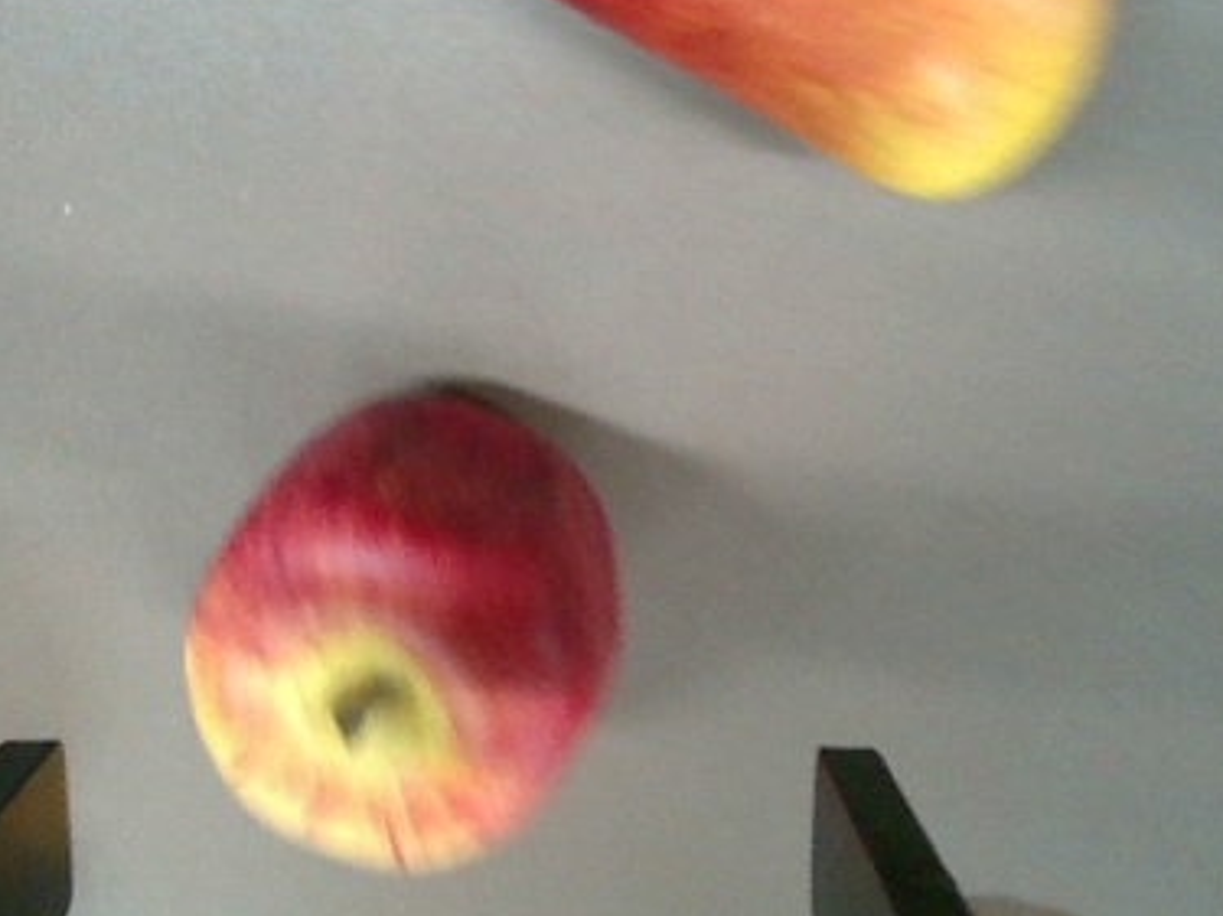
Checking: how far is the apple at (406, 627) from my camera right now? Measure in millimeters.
About 184 millimeters from the camera.
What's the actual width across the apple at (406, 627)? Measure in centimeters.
I'd say 6.2 centimeters.
